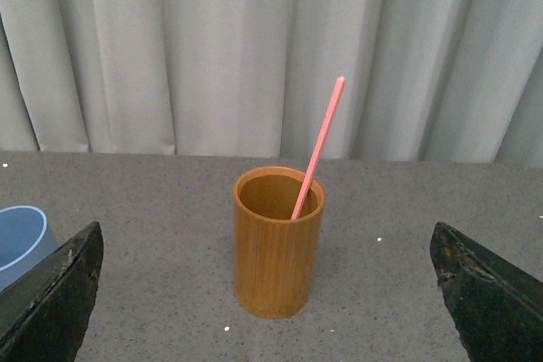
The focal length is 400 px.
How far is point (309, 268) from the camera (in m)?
0.38
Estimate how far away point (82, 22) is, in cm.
56.9
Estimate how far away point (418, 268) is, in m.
0.45
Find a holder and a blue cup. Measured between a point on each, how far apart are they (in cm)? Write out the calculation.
Holder: at (278, 243), depth ≈ 34.3 cm
Blue cup: at (0, 246), depth ≈ 37.8 cm
Difference in the image plane ≈ 26.0 cm
Depth difference = 37.8 - 34.3 = 3.5 cm
Straight-line distance = √(difference in the image plane² + depth difference²) = √(26.0² + 3.5²) = 26.2 cm
